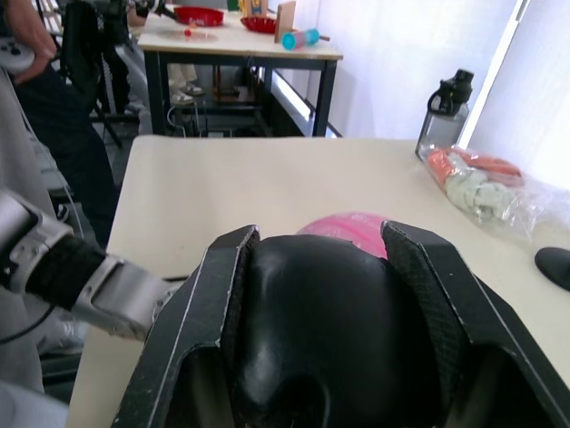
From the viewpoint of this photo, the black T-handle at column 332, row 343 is 6.4 cm away.
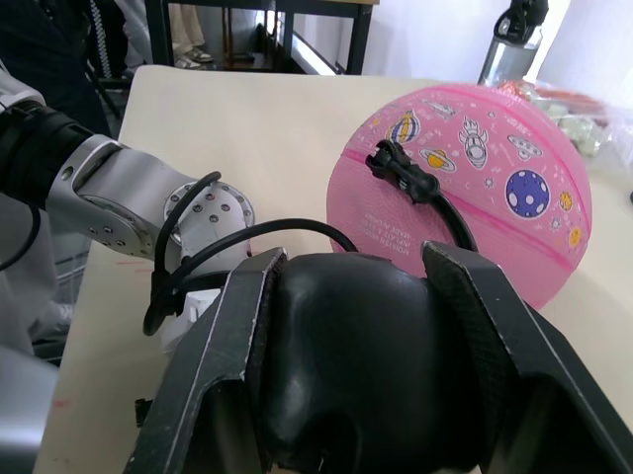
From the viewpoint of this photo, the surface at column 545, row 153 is 20.6 cm away.
